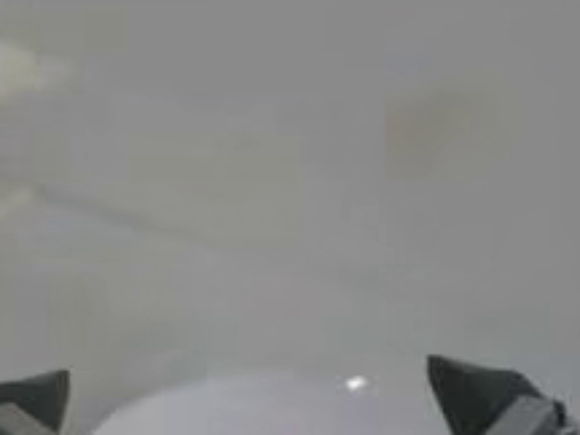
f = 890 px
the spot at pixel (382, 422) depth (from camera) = 53.0 cm
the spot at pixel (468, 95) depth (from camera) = 70.7 cm
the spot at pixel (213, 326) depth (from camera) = 60.9 cm
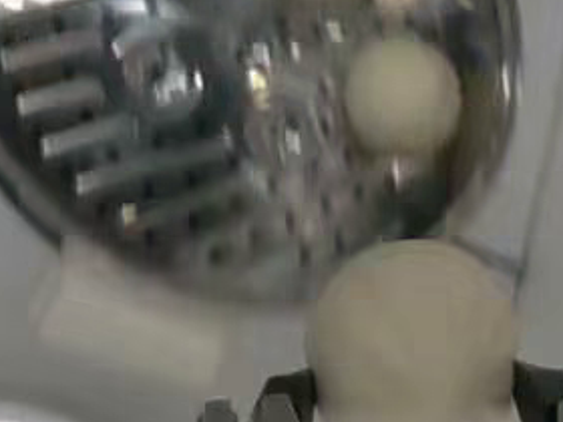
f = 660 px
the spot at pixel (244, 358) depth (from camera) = 52.4 cm
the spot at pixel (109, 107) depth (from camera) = 37.1 cm
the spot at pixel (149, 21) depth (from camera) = 38.1 cm
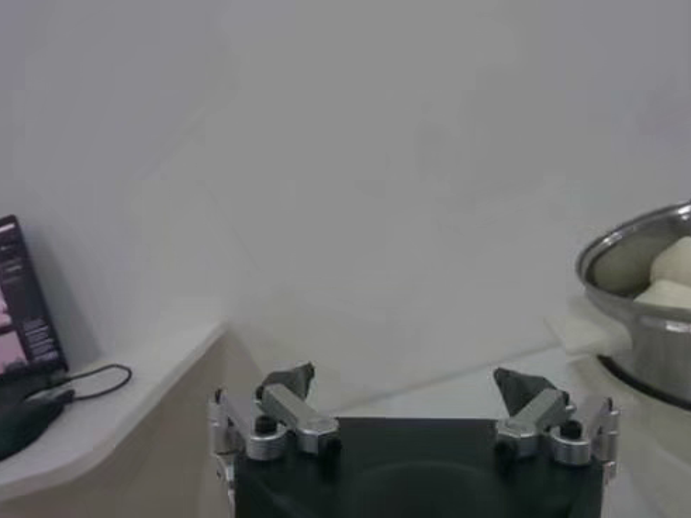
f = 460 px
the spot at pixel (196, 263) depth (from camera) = 74.4 cm
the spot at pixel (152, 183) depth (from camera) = 72.6 cm
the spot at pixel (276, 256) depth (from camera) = 72.7 cm
